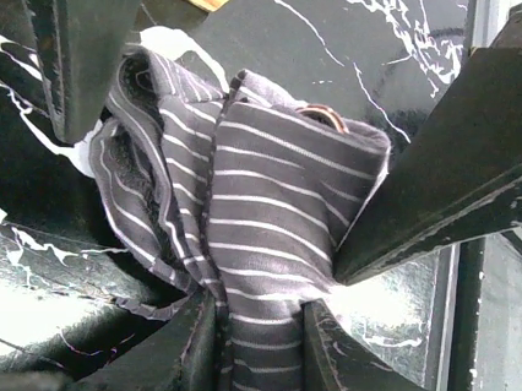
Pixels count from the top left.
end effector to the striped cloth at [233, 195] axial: 1 cm
